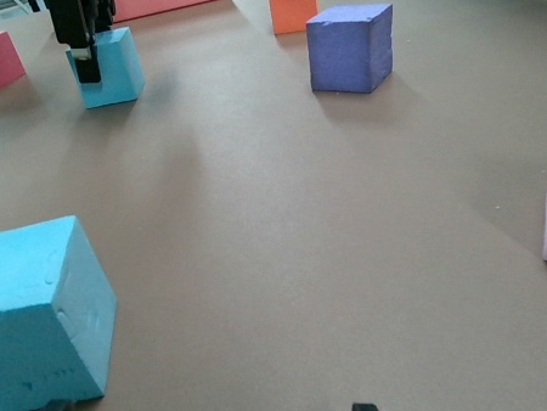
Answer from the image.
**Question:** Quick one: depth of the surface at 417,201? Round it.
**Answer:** 12 inches

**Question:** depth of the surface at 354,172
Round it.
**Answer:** 13 inches

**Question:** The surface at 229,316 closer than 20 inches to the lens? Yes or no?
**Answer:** yes

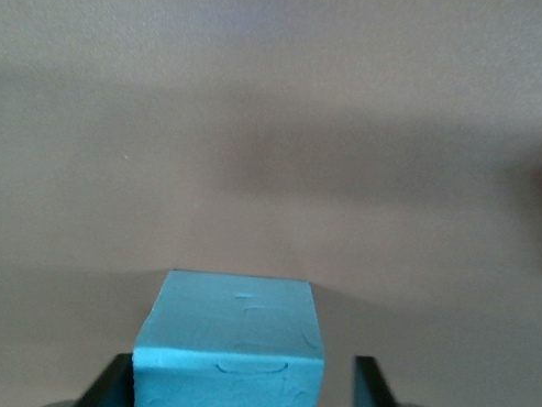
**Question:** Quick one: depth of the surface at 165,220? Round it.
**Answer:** 7 inches

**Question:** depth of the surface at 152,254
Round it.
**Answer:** 7 inches

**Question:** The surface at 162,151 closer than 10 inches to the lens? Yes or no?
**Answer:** yes

